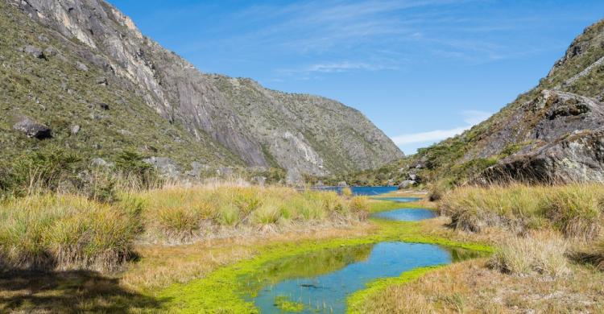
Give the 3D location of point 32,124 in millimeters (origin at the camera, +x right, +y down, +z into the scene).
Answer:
(-27607, -3343, 37281)

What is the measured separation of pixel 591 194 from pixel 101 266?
13.4 meters

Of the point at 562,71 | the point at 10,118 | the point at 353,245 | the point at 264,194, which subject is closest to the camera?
the point at 353,245

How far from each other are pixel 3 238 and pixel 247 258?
614cm

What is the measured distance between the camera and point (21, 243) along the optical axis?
324 inches

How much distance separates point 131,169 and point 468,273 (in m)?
23.4

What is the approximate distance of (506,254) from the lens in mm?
7977

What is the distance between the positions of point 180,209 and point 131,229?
9.42 ft

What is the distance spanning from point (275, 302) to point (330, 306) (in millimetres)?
1161

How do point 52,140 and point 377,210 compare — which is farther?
point 52,140

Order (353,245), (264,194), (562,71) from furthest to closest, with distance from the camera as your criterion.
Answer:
(562,71) > (264,194) > (353,245)

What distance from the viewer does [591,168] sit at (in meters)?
15.3

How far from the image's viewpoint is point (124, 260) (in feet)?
31.3

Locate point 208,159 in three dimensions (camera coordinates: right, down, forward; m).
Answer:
(-17.28, 0.52, 67.56)

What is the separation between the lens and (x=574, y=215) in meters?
10.5

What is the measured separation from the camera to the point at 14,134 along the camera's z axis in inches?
1378

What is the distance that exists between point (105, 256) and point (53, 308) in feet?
9.88

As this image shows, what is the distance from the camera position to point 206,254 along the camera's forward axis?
11.4 metres

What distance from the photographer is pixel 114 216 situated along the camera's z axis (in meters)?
9.55

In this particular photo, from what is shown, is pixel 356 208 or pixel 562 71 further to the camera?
pixel 562 71

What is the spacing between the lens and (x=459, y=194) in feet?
55.7

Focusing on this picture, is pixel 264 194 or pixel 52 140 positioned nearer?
pixel 264 194

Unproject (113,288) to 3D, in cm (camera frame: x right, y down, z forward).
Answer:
(-387, 270, 745)
